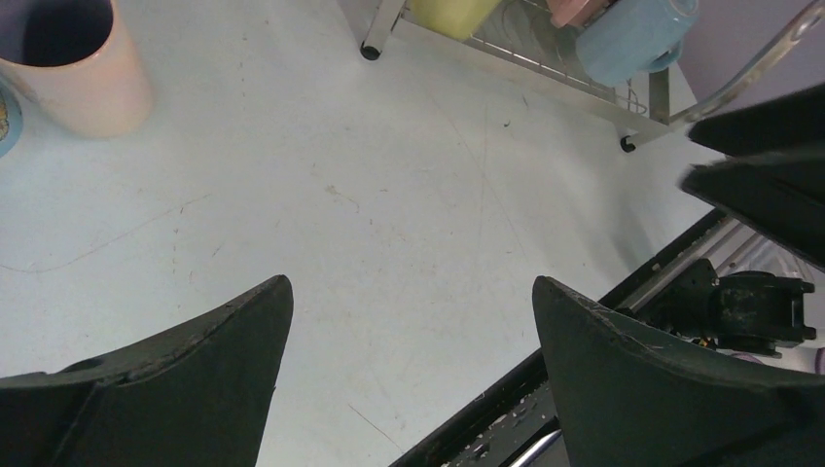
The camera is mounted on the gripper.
1. Which direction in the camera image, left or right, would you advise sending the gripper so it ends up nearer the mug at pixel (89, 68)?
Left
2. An arm moving in from the image's left side grabs the first object it reaches horizontally. Which is it, the yellow cup at pixel (453, 18) or the mug at pixel (89, 68)?
The mug
